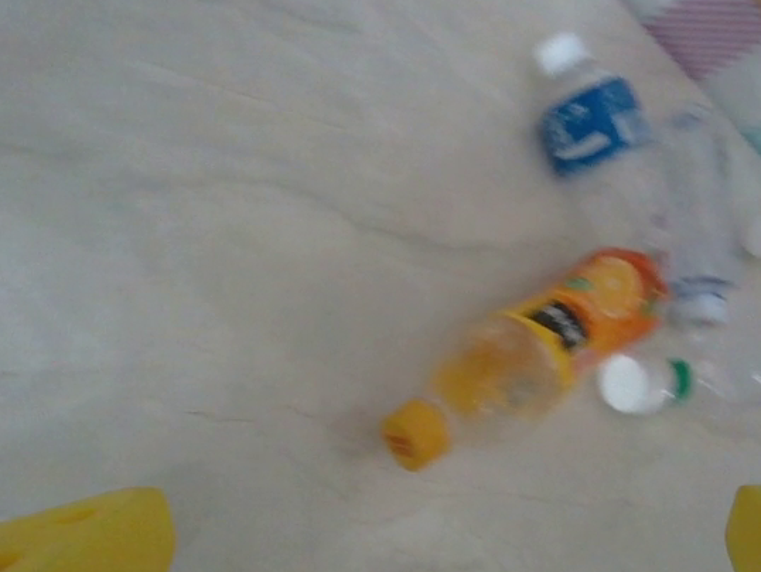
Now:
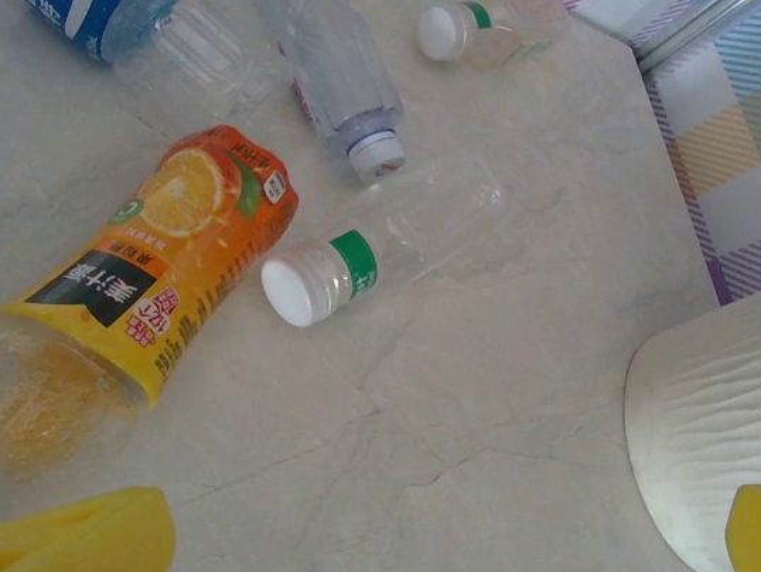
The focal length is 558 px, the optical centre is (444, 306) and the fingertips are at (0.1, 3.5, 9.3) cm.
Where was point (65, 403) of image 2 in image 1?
[513, 389]
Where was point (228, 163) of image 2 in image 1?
[646, 281]
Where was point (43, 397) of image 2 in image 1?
[502, 379]
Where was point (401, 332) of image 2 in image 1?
[662, 451]
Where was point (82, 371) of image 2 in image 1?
[536, 376]
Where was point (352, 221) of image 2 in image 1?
[680, 352]
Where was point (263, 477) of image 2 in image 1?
[549, 506]
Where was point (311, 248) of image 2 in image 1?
[657, 359]
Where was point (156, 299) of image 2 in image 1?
[587, 351]
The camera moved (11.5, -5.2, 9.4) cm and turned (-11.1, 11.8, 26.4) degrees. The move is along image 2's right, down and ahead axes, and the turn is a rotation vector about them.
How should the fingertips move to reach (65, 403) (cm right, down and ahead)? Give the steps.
Same point in image 1: (513, 389)
Lens distortion: small
Without the rotation = (513, 389) rotated by (11.1, -11.8, -26.4) degrees = (406, 271)
Disparity in x = 406 - 65 = 341 px
Pixels from centre = 406 - 444 = -38 px
Depth = (focal length · move right - pixels from centre · move ahead) / disparity = (558 · 11.5 - (-38) · 9.4) / 341 = (6417 - (-357.2)) / 341 = 6774.2 / 341 = 19.9 cm
Right of the camera ≈ -13.7 cm
Down from the camera ≈ 3.5 cm
From the fingertips = (right, down, depth) - fingertips = (-13.7, 3.5, 19.9) - (0.1, 3.5, 9.3) = (-13.8, 0.0, 10.6) cm
If I closed now, would that point be between the fingertips? no
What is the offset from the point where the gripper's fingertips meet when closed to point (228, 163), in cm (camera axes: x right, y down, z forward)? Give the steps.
Same point in image 1: (646, 281)
Lens distortion: small
Without the rotation = (646, 281) rotated by (11.1, -11.8, -26.4) degrees = (477, 116)
Disparity in x = 477 - 228 = 249 px
Pixels from centre = 477 - 444 = 33 px
Depth = (focal length · move right - pixels from centre · move ahead) / disparity = (558 · 11.5 - 33 · 9.4) / 249 = (6417 - 310.2) / 249 = 6106.8 / 249 = 24.5 cm
Right of the camera = (x - centre x) · depth / focal length = (228 - 444) · 24.5 / 558 = -9.5 cm
Down from the camera = (y - centre y) · depth / focal length = (163 - 306) · 24.5 / 558 = -6.3 cm
From the fingertips = (right, down, depth) - fingertips = (-9.5, -6.3, 24.5) - (0.1, 3.5, 9.3) = (-9.6, -9.8, 15.2) cm
If I closed now, would that point be between the fingertips? no
